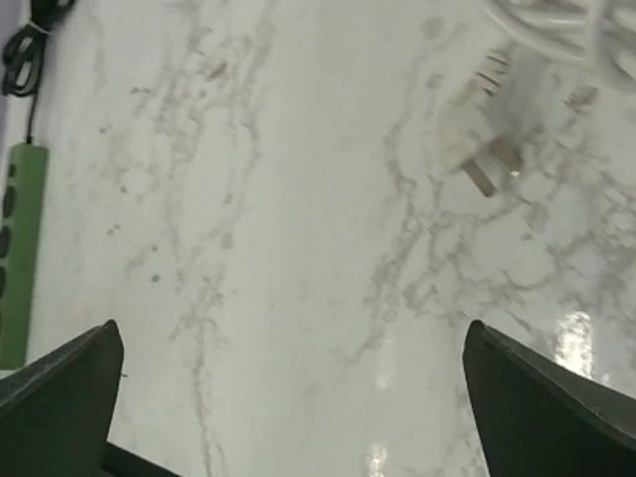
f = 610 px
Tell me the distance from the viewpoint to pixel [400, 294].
I'd say 12.5 in.
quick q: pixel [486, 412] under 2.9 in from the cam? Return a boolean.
False
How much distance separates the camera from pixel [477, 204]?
Approximately 11.6 in.
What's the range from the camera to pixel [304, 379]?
Looks like 14.0 in.
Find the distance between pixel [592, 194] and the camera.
Its depth is about 10.1 in.
